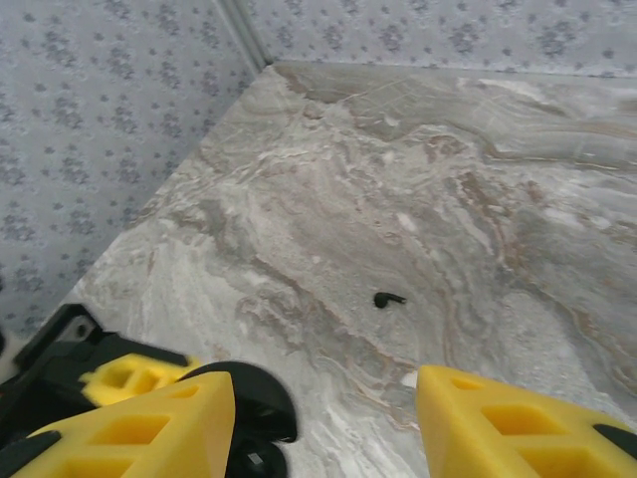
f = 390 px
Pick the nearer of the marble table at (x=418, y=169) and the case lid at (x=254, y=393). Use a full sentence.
Of the marble table at (x=418, y=169) and the case lid at (x=254, y=393), the lower depth value goes to the case lid.
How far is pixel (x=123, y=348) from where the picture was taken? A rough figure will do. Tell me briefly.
Measured from the camera, pixel (x=123, y=348) is 162 mm away.
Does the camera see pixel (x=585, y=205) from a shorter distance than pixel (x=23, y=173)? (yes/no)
yes
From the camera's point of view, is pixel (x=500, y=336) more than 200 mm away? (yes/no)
yes
